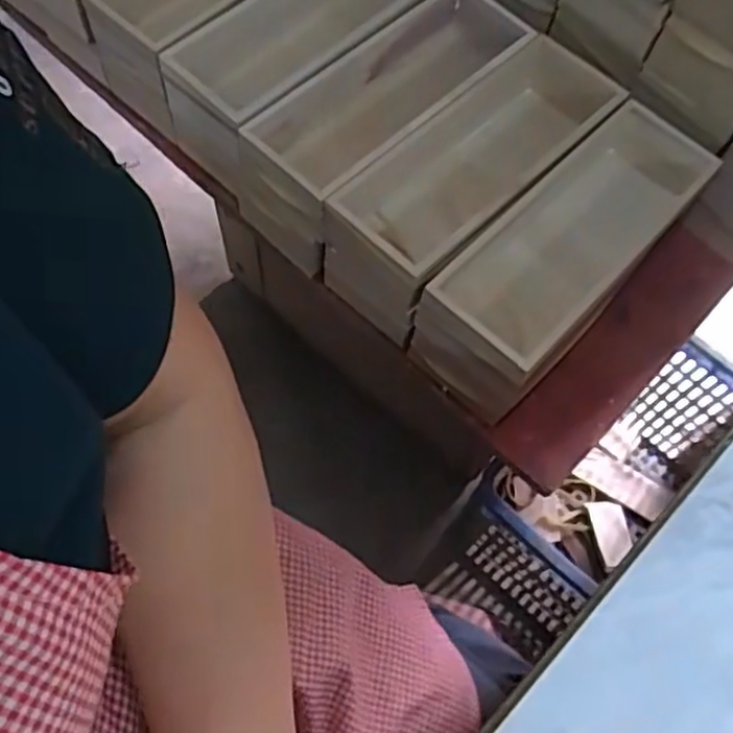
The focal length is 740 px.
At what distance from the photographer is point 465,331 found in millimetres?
564

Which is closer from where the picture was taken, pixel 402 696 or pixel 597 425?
pixel 402 696

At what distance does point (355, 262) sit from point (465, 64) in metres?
0.265

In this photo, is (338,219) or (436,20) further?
(436,20)

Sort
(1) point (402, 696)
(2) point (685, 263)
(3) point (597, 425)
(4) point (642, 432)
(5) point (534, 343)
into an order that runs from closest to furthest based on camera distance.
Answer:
(1) point (402, 696)
(5) point (534, 343)
(3) point (597, 425)
(2) point (685, 263)
(4) point (642, 432)

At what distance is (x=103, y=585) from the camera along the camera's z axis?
0.672 feet

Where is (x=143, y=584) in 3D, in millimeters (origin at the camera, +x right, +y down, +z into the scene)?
(-88, 86, 292)

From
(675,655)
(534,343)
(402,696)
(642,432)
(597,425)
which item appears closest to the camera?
(675,655)

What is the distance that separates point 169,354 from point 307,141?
48.2cm

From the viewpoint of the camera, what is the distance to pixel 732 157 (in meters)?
0.671

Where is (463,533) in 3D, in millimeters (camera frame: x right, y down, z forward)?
(131, 225, 1003)

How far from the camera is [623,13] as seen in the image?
2.172 ft

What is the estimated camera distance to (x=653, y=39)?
661mm

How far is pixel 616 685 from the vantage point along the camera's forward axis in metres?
0.354

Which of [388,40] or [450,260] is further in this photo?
[388,40]

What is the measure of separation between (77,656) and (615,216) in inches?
23.25

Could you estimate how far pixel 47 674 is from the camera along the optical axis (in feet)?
0.601

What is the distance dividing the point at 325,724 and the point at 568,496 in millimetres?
755

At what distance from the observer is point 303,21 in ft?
2.561

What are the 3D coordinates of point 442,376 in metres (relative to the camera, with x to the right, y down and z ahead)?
(0.067, 0.009, 0.655)

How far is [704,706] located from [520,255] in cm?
39.9

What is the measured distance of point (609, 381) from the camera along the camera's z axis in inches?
26.93

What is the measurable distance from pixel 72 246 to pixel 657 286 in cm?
63.1
